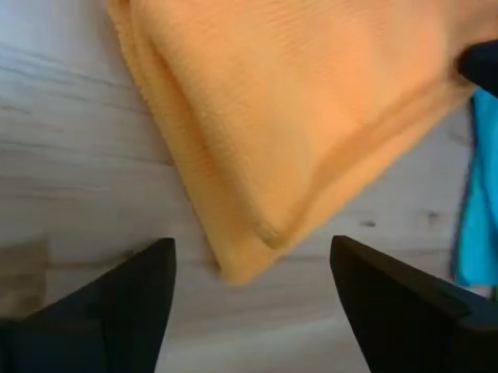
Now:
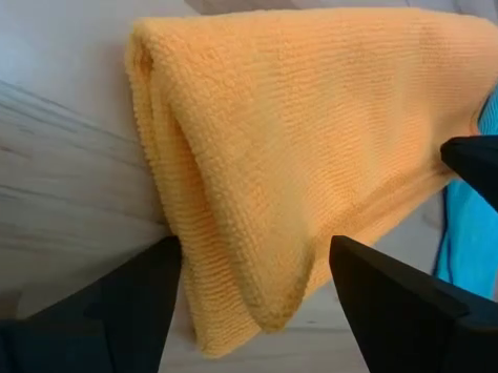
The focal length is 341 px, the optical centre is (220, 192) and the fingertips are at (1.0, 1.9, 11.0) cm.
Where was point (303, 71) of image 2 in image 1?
out of view
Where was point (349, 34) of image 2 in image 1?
out of view
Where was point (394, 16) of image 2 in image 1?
out of view
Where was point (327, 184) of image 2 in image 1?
[331, 104]
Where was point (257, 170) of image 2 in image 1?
[251, 94]
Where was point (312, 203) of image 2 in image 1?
[316, 125]
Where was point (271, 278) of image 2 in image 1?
[275, 204]
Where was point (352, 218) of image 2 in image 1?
[364, 137]
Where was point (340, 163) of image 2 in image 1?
[344, 81]
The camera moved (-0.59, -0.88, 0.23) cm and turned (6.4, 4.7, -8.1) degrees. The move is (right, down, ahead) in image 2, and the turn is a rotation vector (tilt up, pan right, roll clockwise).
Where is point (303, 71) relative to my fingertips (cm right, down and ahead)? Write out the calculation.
In image 1: out of view, so can't triangulate
Depth ≈ 9.8 cm
Right of the camera = (x - centre x) · depth / focal length = (303 - 220) · 9.8 / 341 = 2.4 cm
Down from the camera = (y - centre y) · depth / focal length = (71 - 192) · 9.8 / 341 = -3.5 cm
From the fingertips = (right, down, depth) - fingertips = (2.4, -3.5, 9.8) - (1.0, 1.9, 11.0) = (1.4, -5.4, -1.2) cm
Between the fingers? no
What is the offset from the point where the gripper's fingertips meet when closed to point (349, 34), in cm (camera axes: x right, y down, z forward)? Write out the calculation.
In image 1: out of view, so can't triangulate
Depth ≈ 10.8 cm
Right of the camera = (x - centre x) · depth / focal length = (349 - 220) · 10.8 / 341 = 4.1 cm
Down from the camera = (y - centre y) · depth / focal length = (34 - 192) · 10.8 / 341 = -5.0 cm
From the fingertips = (right, down, depth) - fingertips = (4.1, -5.0, 10.8) - (1.0, 1.9, 11.0) = (3.1, -6.9, -0.2) cm
Between the fingers? no
